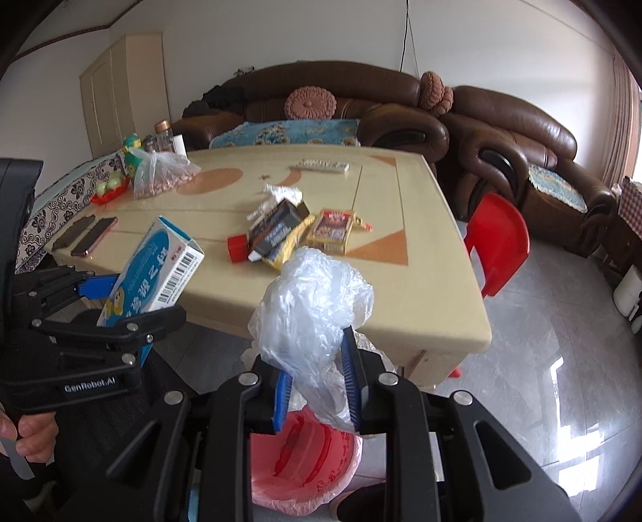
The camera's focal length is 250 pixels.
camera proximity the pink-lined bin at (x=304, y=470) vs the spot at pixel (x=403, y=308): The spot at pixel (x=403, y=308)
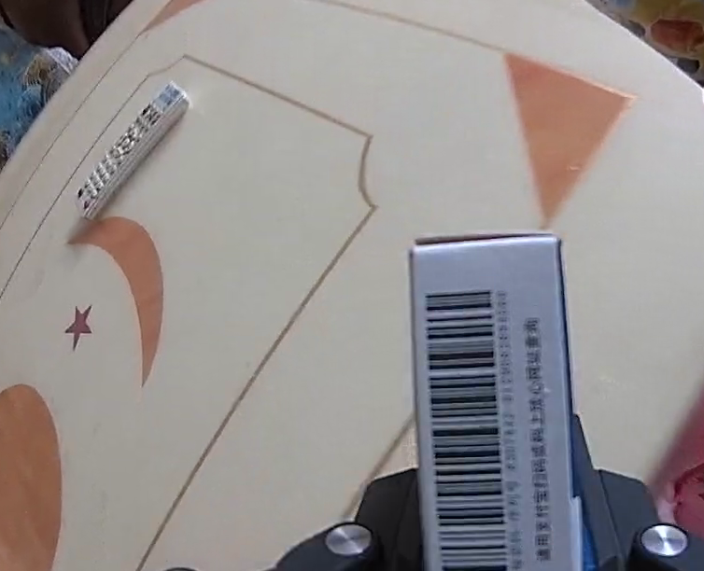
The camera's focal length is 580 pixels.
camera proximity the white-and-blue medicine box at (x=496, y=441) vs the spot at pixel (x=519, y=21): The white-and-blue medicine box at (x=496, y=441)
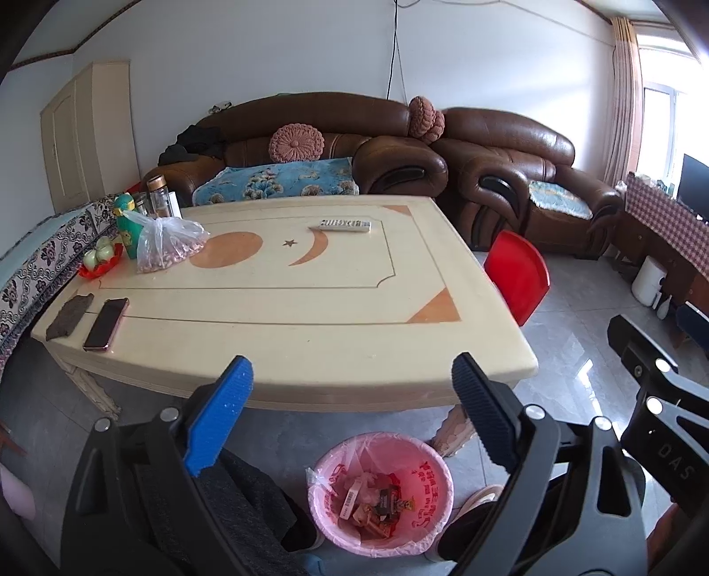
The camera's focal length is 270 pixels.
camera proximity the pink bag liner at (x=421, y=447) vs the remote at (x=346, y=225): The pink bag liner
